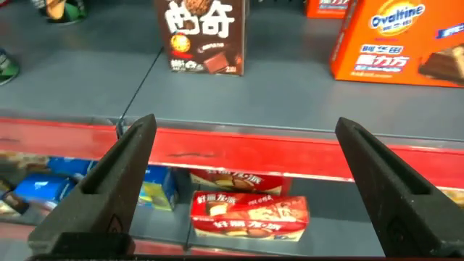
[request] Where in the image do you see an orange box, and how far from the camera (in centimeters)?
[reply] column 399, row 40, 22.8 cm
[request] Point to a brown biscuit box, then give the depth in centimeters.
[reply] column 203, row 32, 26.1 cm
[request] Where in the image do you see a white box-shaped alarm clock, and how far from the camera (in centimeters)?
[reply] no white box-shaped alarm clock in view
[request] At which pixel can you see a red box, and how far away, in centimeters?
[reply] column 250, row 214, 47.2 cm
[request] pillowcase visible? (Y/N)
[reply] N
